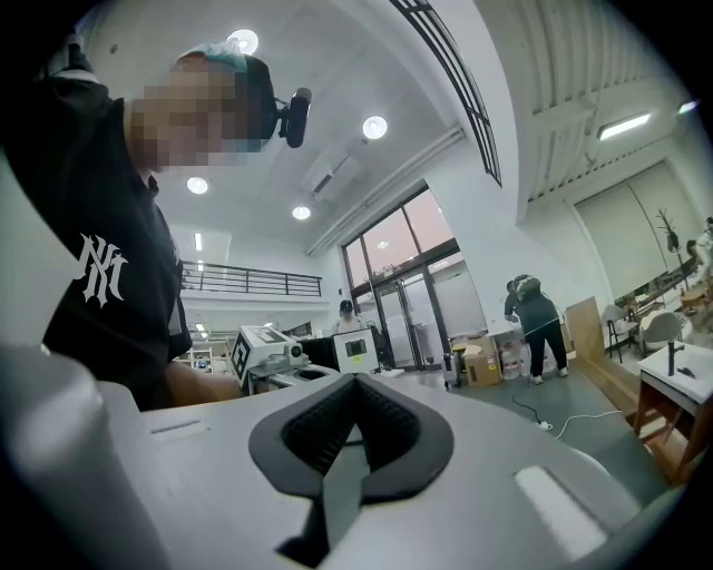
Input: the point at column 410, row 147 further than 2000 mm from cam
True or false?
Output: True.
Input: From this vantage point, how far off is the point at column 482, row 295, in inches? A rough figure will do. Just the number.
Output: 108
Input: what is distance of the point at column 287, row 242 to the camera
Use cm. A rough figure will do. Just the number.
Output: 610
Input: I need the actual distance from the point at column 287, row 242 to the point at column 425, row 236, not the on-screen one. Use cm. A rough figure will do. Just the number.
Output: 488
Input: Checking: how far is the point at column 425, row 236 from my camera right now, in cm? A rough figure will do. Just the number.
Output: 396
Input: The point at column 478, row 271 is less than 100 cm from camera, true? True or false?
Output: False.
